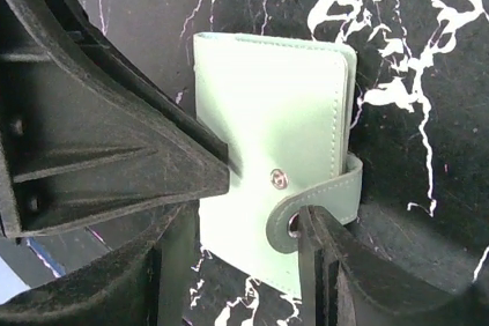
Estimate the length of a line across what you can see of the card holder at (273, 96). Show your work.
Physical span ~ 10.6 cm
Edges: (275, 38), (284, 291)
Apparent span = sqrt((284 - 275)**2 + (291 - 38)**2) = 253 px
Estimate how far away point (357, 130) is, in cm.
17.7
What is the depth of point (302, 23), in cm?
17.8
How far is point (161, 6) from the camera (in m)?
0.22
